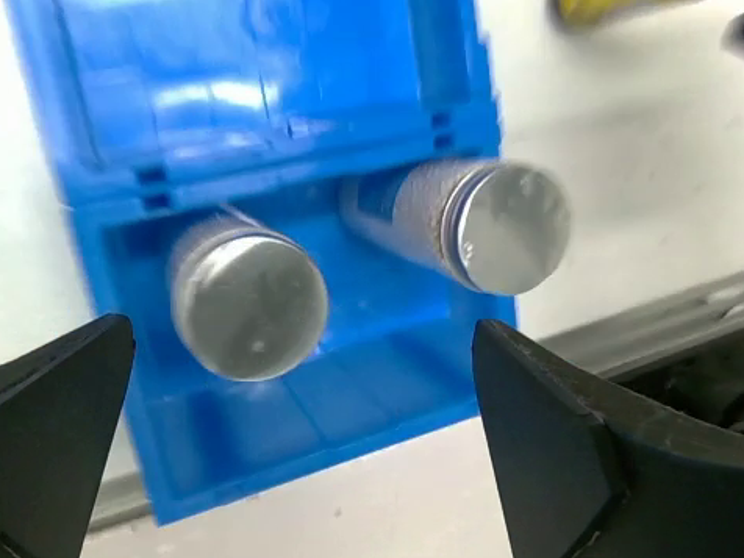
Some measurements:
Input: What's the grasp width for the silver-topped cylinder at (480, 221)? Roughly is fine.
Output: 6 centimeters
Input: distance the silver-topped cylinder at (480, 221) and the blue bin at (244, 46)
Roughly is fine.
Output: 19 centimeters
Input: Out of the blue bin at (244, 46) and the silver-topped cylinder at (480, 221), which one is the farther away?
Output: the blue bin
